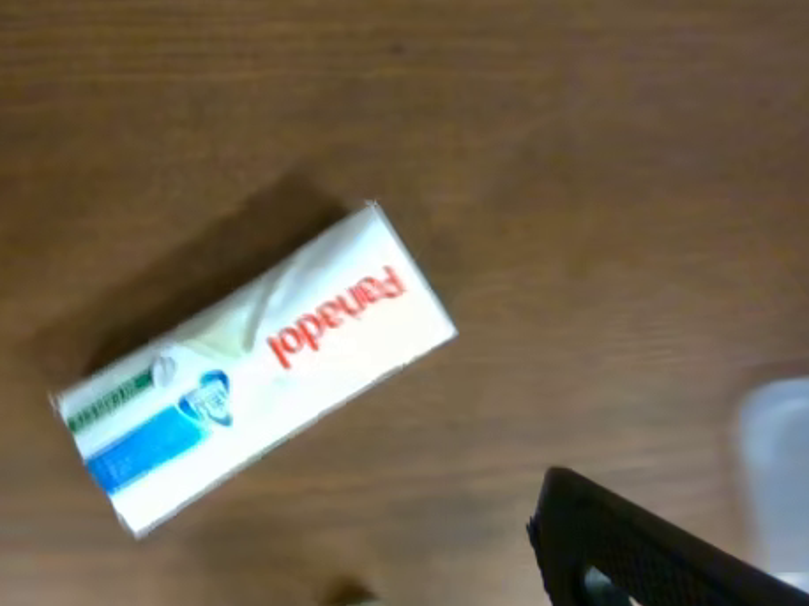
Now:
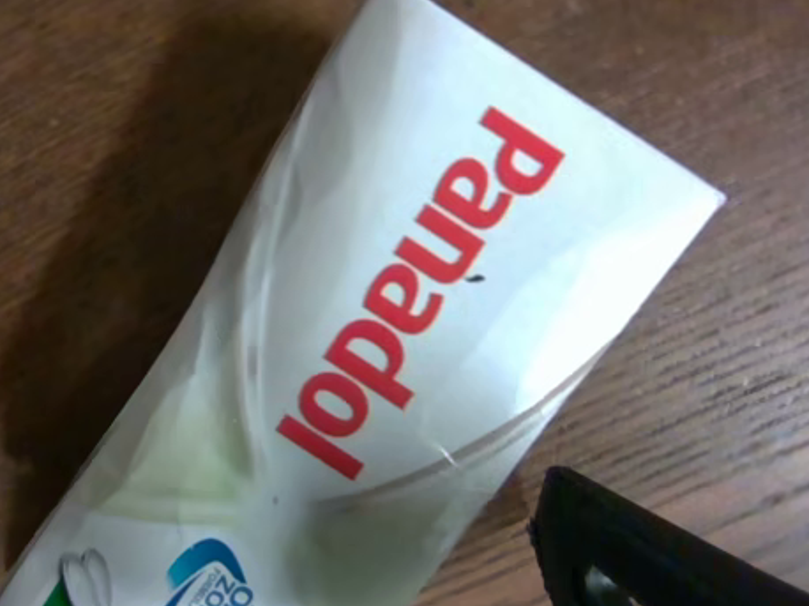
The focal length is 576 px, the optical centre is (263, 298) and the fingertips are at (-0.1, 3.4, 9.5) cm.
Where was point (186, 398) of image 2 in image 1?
[239, 314]
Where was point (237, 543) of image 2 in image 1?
[231, 375]
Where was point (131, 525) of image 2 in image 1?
[192, 353]
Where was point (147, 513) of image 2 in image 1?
[201, 351]
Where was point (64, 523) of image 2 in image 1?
[165, 347]
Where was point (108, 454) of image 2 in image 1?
[196, 323]
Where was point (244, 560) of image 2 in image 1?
[231, 383]
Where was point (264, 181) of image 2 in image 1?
[297, 253]
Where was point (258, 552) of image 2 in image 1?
[238, 382]
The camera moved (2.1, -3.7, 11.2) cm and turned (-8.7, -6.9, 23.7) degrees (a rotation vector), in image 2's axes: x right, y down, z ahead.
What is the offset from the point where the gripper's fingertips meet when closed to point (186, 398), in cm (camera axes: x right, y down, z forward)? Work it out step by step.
In image 1: (239, 314)
Lens distortion: small
Corrected for the turn = (239, 314) rotated by (8.7, 6.9, -23.7) degrees = (297, 223)
Parallax in y = 223 - 398 = -175 px
Pixels from centre = 223 - 298 = -75 px
Depth = (focal length * move down - pixels from centre * move ahead) / parallax = (576 * (-3.7) - (-75) * 11.2) / (-175) = (-2131.2 - (-840)) / (-175) = -1291.2 / (-175) = 7.4 cm
Right of the camera = (x - centre x) * depth / focal length = (186 - 263) * 7.4 / 576 = -1.0 cm
Down from the camera = (y - centre y) * depth / focal length = (398 - 298) * 7.4 / 576 = 1.3 cm
From the fingertips = (right, down, depth) - fingertips = (-1.0, 1.3, 7.4) - (-0.1, 3.4, 9.5) = (-0.9, -2.1, -2.1) cm
If I closed now, would that point be between the fingertips? no
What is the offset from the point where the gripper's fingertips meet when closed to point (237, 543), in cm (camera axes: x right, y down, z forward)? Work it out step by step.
In image 1: (231, 375)
Lens distortion: small
Corrected for the turn = (231, 375) rotated by (8.7, 6.9, -23.7) degrees = (314, 282)
Parallax in y = 282 - 543 = -261 px
Pixels from centre = 282 - 298 = -16 px
Depth = (focal length * move down - pixels from centre * move ahead) / parallax = (576 * (-3.7) - (-16) * 11.2) / (-261) = (-2131.2 - (-179.2)) / (-261) = -1952 / (-261) = 7.5 cm
Right of the camera = (x - centre x) * depth / focal length = (237 - 263) * 7.5 / 576 = -0.3 cm
Down from the camera = (y - centre y) * depth / focal length = (543 - 298) * 7.5 / 576 = 3.2 cm
From the fingertips = (right, down, depth) - fingertips = (-0.3, 3.2, 7.5) - (-0.1, 3.4, 9.5) = (-0.2, -0.2, -2.0) cm
If I closed now, would that point be between the fingertips? maybe
